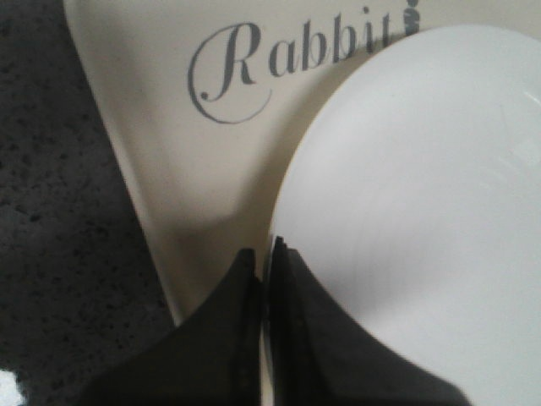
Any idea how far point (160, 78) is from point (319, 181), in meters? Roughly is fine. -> Approximately 0.06 m.
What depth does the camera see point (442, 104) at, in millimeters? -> Roughly 169 mm from the viewpoint.
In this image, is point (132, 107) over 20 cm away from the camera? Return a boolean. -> False
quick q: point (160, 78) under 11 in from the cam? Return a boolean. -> True
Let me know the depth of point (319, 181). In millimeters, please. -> Estimated at 151 mm.
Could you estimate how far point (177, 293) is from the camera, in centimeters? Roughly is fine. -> 13 cm from the camera.
